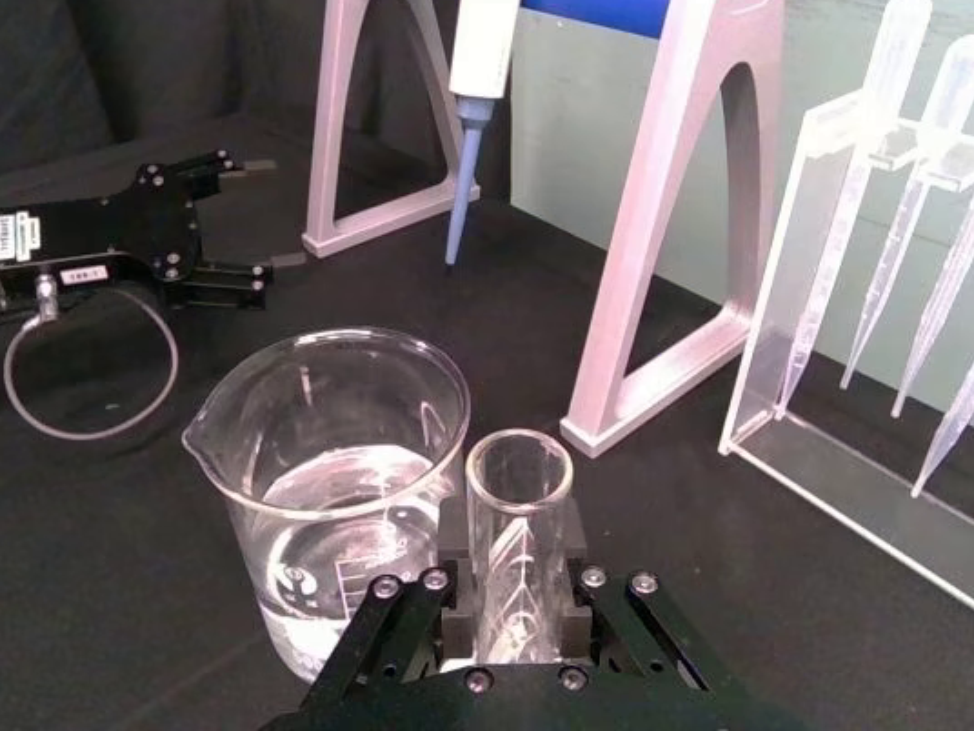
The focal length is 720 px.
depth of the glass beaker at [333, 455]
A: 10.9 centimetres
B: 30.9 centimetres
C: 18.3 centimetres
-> B: 30.9 centimetres
